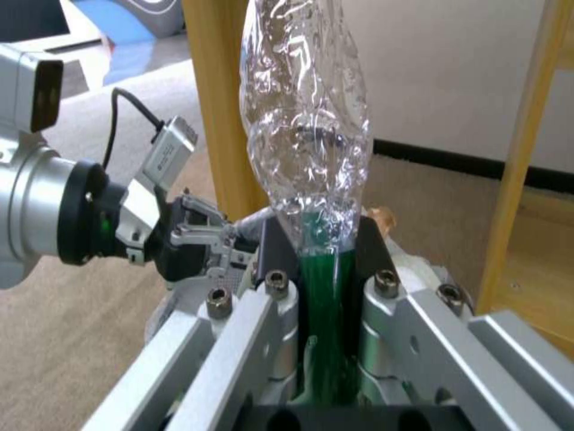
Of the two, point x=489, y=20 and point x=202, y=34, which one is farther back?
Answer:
Point x=489, y=20.
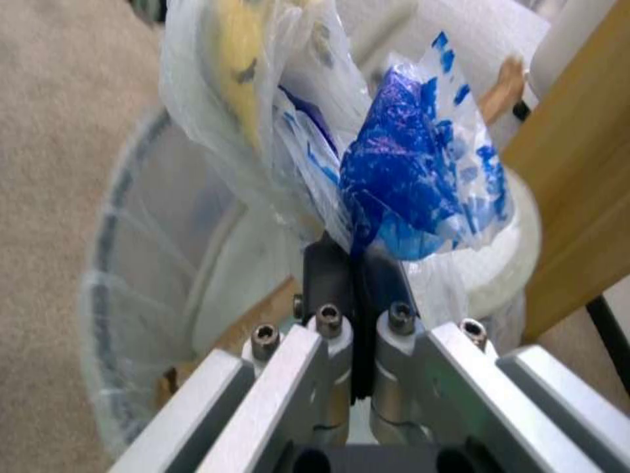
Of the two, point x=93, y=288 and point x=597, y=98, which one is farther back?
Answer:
Point x=597, y=98.
